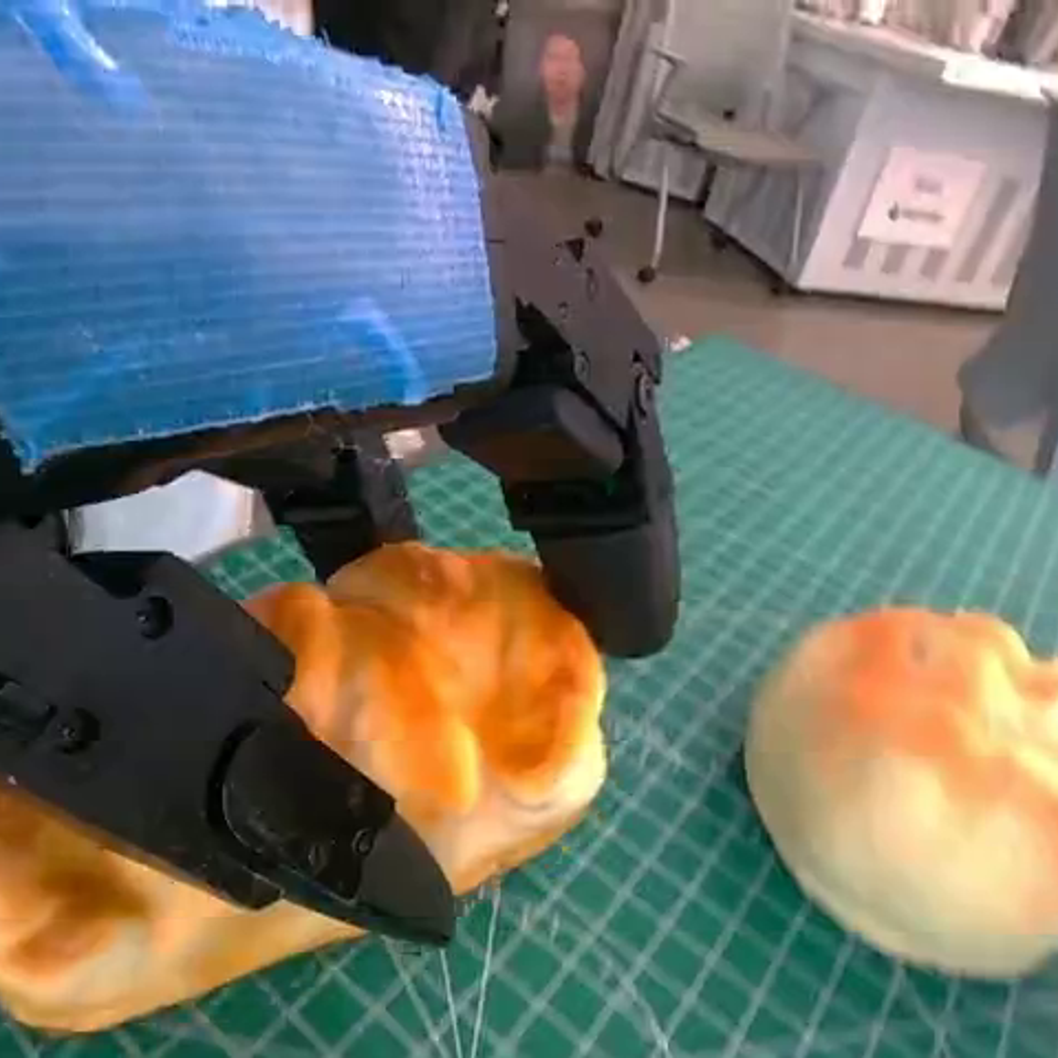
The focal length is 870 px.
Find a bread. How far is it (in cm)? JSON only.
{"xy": [955, 792], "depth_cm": 15.0}
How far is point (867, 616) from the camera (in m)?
0.190
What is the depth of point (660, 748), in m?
0.198
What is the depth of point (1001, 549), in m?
0.304
